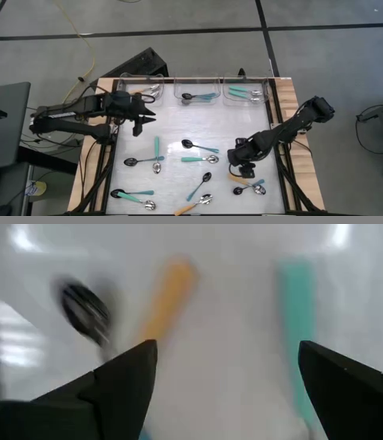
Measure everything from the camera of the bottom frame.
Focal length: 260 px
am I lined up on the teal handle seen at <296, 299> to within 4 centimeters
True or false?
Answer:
False
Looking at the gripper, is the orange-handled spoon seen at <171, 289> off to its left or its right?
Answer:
Left
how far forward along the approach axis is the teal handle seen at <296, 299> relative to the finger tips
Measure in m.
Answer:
0.072 meters
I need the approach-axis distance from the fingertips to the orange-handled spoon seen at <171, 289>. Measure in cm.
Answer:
8.8 centimeters
